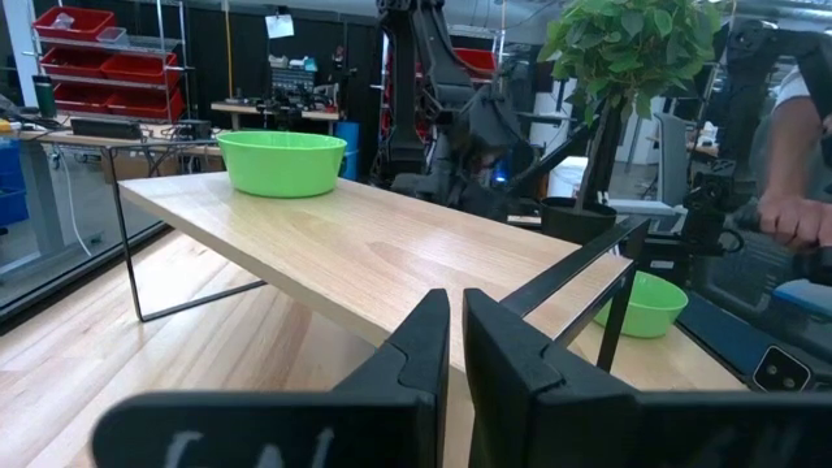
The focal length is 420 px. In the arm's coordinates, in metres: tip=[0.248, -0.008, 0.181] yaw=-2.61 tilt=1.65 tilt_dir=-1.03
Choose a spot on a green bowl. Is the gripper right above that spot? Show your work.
Green bowl: pixel (281, 163)
Spot straight below the gripper: below the image
Error right in the image ≈ -0.132 m
Error up in the image ≈ 0.265 m
Image right, in the arm's axes = (cos(yaw), sin(yaw)) = (cos(-2.61), sin(-2.61)) = (-0.862, -0.507)
Image up, in the arm's axes = (-sin(yaw), cos(yaw)) = (0.507, -0.862)
Move = error right × image right + error up × image up = -0.132 × (-0.862, -0.507) + 0.265 × (0.507, -0.862) = (0.248, -0.162) m
New position = tip + move = (0.248, -0.008) + (0.248, -0.162) = (0.496, -0.170) m
Length of the move = √(0.248² + (-0.162)²) = 0.296 m
Lined up (within 0.02 m)? 0.296 ≥ 0.02, so no
